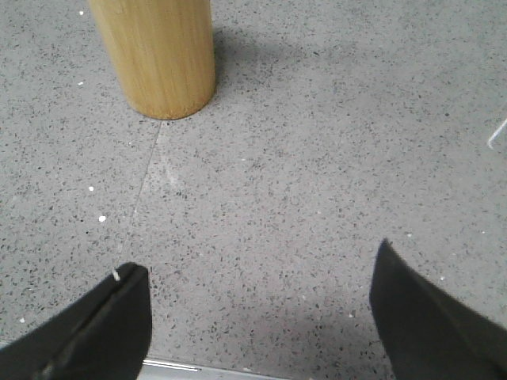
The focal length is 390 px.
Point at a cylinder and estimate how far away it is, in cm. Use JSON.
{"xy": [157, 39], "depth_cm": 25.5}
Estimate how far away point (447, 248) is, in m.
0.275
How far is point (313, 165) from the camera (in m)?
0.307
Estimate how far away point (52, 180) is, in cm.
29.8
